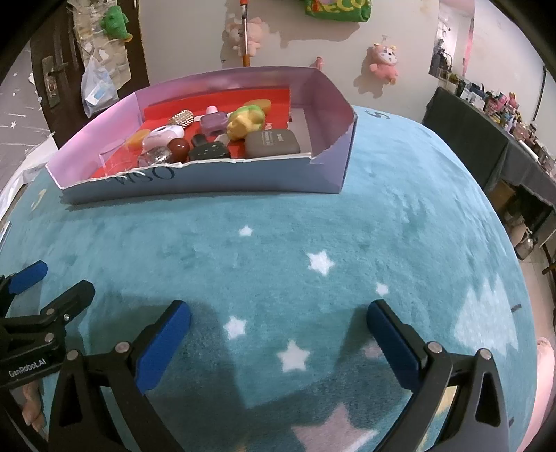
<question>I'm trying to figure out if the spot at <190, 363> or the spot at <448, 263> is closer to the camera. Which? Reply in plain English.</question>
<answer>The spot at <190, 363> is in front.</answer>
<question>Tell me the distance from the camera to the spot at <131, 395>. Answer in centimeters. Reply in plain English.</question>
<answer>The spot at <131, 395> sits about 3.9 cm away.</answer>
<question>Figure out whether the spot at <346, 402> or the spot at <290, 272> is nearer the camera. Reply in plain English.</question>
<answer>Going with the spot at <346, 402>.</answer>
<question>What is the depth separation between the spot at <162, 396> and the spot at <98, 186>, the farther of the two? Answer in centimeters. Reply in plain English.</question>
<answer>The spot at <98, 186> sits 5.7 cm further back.</answer>
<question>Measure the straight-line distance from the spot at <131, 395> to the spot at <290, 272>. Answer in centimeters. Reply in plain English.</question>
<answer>The distance is about 10.3 cm.</answer>
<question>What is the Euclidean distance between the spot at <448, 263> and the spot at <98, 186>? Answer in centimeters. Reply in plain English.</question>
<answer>Close to 29.9 cm.</answer>
